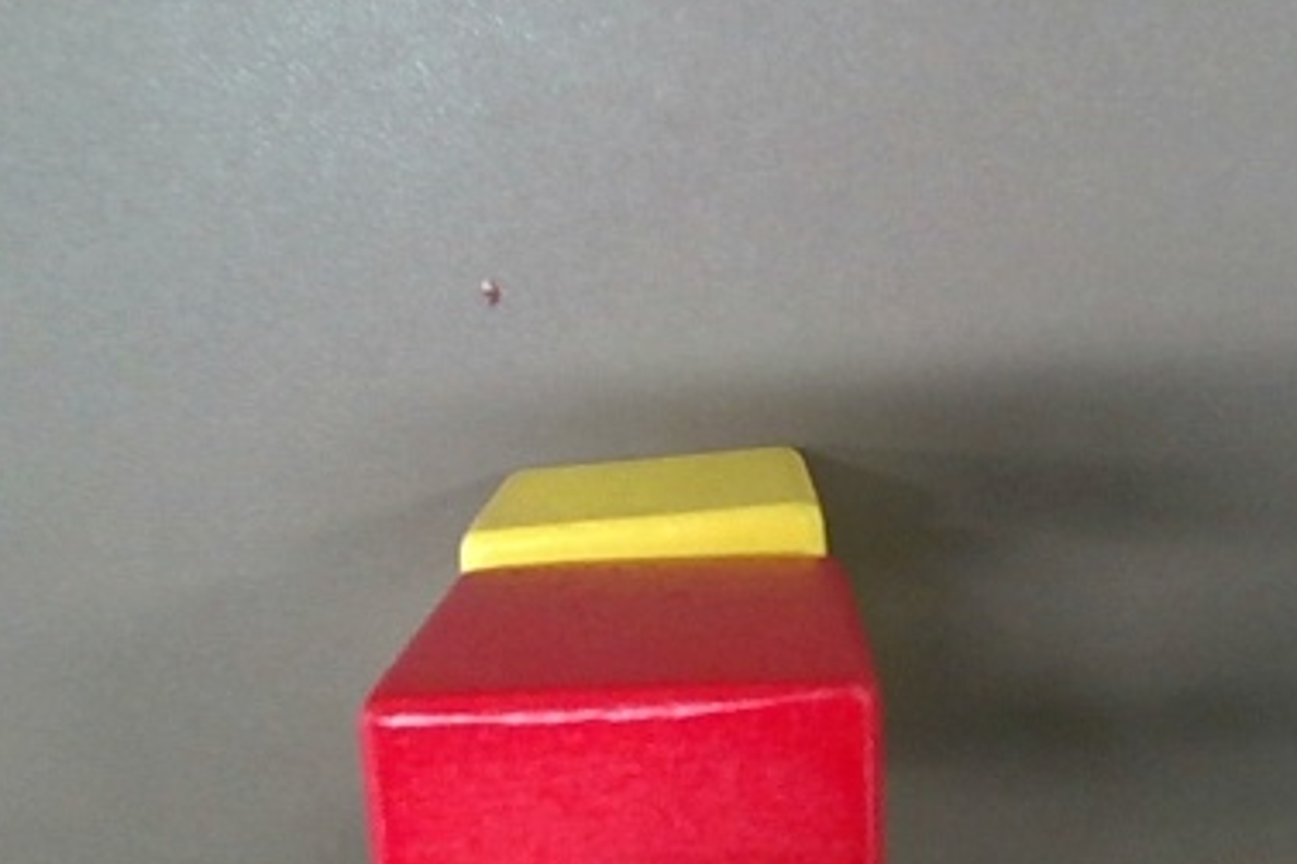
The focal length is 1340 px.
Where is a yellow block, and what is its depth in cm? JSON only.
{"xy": [648, 507], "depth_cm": 18.4}
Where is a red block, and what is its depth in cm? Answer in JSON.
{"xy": [627, 845], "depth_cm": 12.7}
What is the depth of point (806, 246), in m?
0.21
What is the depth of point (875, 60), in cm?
20.7
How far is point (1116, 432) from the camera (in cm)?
21.9
